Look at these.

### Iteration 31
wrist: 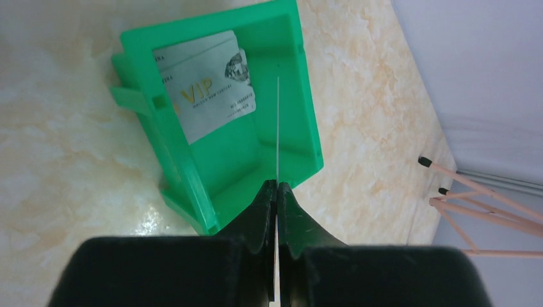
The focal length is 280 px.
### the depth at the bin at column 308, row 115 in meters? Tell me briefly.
I'd say 0.221 m.

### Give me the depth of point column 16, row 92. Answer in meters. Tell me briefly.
Somewhere near 0.160 m.


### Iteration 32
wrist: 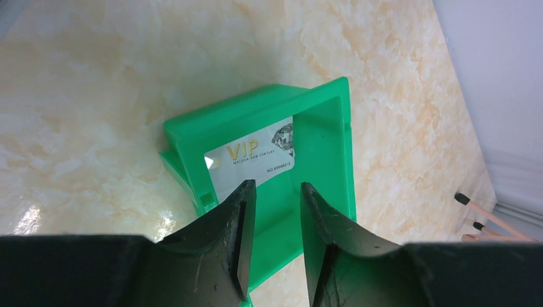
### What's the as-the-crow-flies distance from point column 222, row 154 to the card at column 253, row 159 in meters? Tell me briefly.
roughly 0.029 m


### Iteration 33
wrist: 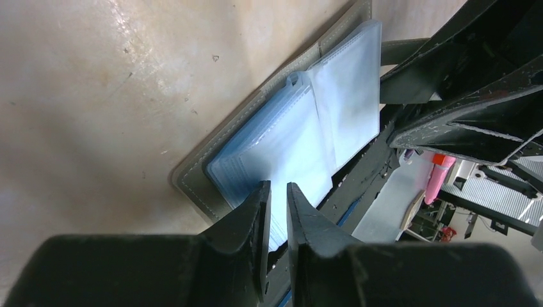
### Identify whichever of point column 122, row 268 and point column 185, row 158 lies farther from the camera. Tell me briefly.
It would be point column 185, row 158.


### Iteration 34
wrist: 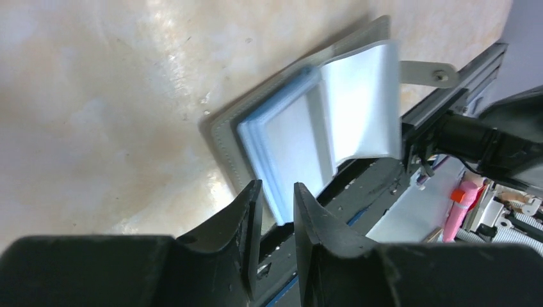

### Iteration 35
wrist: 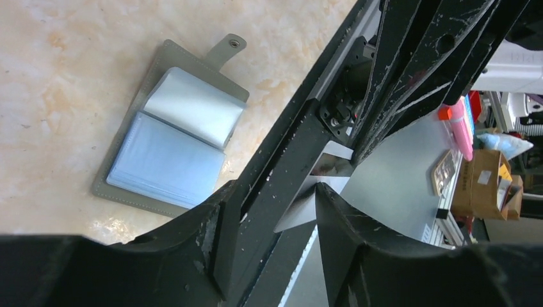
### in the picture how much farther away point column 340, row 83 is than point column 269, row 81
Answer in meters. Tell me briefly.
Point column 340, row 83 is 0.080 m farther back.

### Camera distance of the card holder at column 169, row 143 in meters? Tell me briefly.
Approximately 0.258 m.

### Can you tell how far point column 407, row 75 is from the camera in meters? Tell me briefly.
I'd estimate 0.151 m.

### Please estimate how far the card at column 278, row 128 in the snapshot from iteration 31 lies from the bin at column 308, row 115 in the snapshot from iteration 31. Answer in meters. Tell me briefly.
Roughly 0.038 m.

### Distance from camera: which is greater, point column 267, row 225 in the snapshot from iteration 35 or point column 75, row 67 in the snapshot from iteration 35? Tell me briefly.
I'd go with point column 267, row 225 in the snapshot from iteration 35.

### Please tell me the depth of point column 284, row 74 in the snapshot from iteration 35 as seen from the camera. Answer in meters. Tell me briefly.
The depth is 0.381 m.

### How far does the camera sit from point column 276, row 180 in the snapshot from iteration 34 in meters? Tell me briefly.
It's roughly 0.175 m from the lens.

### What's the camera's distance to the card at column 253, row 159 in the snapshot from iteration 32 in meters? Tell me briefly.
Its depth is about 0.223 m.

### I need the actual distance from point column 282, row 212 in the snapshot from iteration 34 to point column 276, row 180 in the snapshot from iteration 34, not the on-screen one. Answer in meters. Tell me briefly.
approx 0.030 m

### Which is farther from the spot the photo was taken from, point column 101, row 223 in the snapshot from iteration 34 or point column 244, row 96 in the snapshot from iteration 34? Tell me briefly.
The farther one is point column 244, row 96 in the snapshot from iteration 34.

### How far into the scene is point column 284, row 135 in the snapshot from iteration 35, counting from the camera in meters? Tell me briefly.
0.390 m or so.

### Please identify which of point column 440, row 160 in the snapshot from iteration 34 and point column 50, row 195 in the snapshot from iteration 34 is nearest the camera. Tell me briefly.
Point column 50, row 195 in the snapshot from iteration 34, by the look of it.

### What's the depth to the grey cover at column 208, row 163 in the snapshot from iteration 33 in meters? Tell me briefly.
Approximately 0.121 m.

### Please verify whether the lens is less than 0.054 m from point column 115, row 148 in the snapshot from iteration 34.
no

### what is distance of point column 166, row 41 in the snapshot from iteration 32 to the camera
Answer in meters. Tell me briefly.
Around 0.185 m.

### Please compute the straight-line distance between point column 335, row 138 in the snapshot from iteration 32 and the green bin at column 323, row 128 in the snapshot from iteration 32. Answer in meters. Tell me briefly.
Somewhere around 0.013 m.

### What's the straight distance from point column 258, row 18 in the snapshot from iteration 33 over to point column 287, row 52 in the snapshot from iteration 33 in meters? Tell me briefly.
Around 0.027 m.

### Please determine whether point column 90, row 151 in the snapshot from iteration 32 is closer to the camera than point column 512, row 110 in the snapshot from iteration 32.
yes

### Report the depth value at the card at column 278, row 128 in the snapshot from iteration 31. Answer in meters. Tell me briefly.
It's roughly 0.250 m from the lens.

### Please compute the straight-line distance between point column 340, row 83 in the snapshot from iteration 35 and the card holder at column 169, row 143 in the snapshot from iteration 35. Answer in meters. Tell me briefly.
It comes to 0.293 m.

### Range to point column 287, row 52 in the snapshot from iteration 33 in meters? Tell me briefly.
About 0.140 m from the camera.

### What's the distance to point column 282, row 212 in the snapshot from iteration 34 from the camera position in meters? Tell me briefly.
Depth: 0.193 m.

